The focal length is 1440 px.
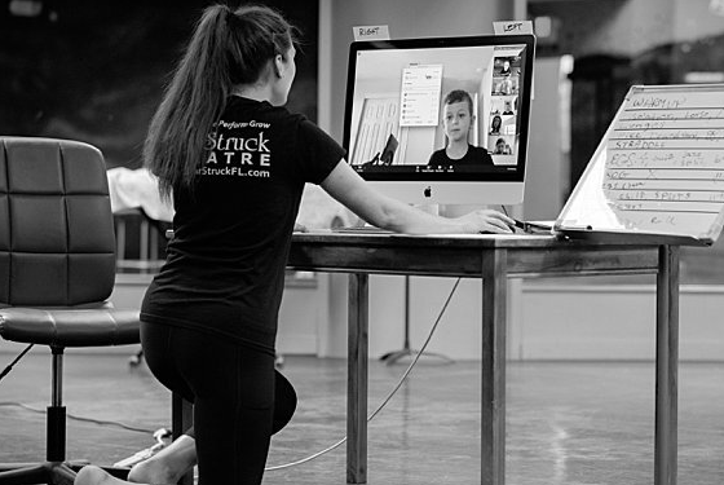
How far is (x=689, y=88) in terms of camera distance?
3616 millimetres

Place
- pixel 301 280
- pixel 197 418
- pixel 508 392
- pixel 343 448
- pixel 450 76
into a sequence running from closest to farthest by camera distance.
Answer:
1. pixel 197 418
2. pixel 450 76
3. pixel 343 448
4. pixel 508 392
5. pixel 301 280

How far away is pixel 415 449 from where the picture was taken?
5.07m

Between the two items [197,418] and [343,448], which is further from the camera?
[343,448]

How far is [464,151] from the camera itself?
4108 mm

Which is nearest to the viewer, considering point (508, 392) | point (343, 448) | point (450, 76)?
point (450, 76)

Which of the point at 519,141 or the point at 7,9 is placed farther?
the point at 7,9

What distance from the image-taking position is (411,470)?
15.3 ft

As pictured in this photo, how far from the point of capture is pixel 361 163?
14.0 ft

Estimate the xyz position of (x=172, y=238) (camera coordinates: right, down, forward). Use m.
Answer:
(-0.47, -0.01, 3.57)

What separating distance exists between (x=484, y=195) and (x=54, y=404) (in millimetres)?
1409

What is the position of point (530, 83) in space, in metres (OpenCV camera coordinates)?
(0.47, -0.44, 3.98)

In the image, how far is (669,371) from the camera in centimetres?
359

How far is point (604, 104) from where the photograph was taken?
8499 millimetres

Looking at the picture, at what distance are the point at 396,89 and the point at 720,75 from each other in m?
4.84

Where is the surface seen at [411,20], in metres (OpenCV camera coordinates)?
(0.28, -1.25, 8.09)

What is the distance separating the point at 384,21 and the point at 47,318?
444 centimetres

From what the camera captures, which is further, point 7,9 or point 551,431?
point 7,9

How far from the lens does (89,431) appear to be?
18.0 ft

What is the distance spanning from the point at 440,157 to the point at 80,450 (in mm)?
1793

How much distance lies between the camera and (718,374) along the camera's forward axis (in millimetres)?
7560

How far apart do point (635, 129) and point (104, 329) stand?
1568 millimetres

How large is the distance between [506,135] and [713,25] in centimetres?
494
